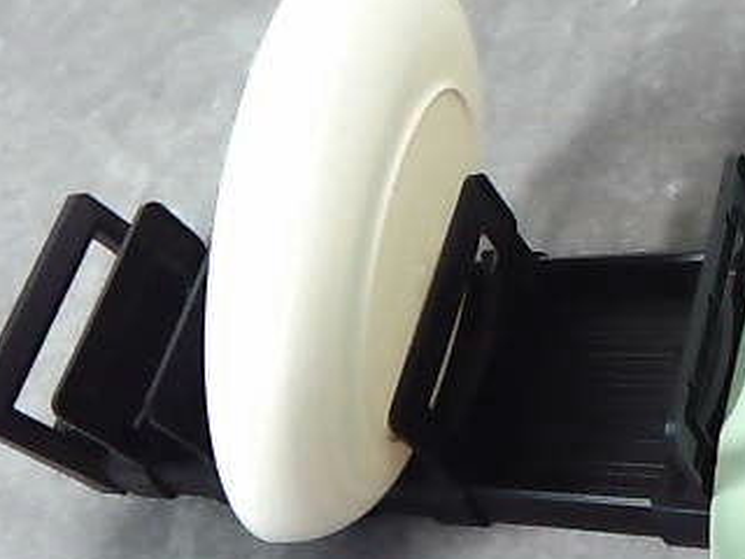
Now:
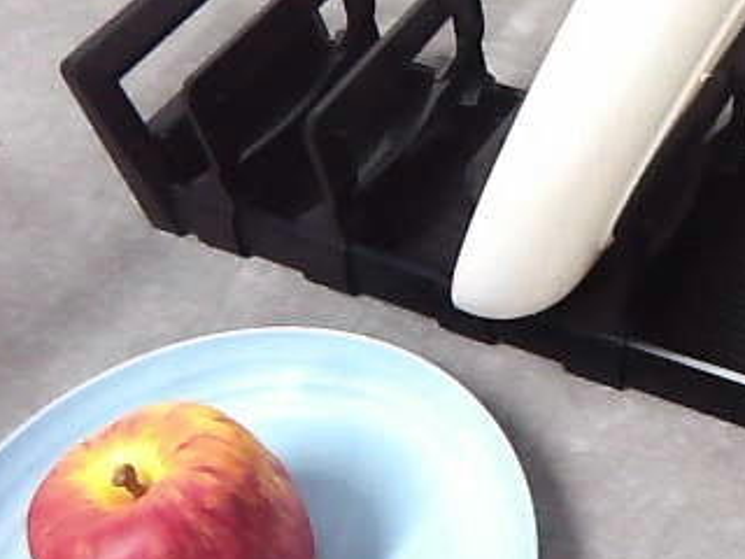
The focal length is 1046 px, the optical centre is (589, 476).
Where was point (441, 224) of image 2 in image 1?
hidden
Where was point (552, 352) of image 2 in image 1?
[421, 511]
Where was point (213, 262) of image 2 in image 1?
[151, 511]
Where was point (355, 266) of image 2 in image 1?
hidden
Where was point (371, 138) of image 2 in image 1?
hidden
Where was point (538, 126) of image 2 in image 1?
[228, 448]
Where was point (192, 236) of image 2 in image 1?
[130, 493]
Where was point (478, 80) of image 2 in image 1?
hidden
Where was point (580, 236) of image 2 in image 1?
[337, 477]
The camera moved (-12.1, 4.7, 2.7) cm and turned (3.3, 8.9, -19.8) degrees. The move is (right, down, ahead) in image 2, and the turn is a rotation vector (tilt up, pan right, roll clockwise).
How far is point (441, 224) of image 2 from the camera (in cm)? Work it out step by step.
In image 1: hidden, so can't triangulate
Depth by eye ≈ 42.0 cm
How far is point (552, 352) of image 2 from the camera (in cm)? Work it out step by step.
In image 1: (421, 511)
Lens distortion: small
Without the rotation = (421, 511) rotated by (-3.3, -8.9, 19.8) degrees = (239, 483)
Disparity in x = 239 − 552 = -313 px
Pixels from centre = 239 − 589 = -350 px
Depth = (focal length × move right − pixels from centre × move ahead) / disparity = (1046 × (-12.1) − (-350) × 2.7) / (-313) = (-12656.6 − (-945)) / (-313) = -11711.6 / (-313) = 37.4 cm
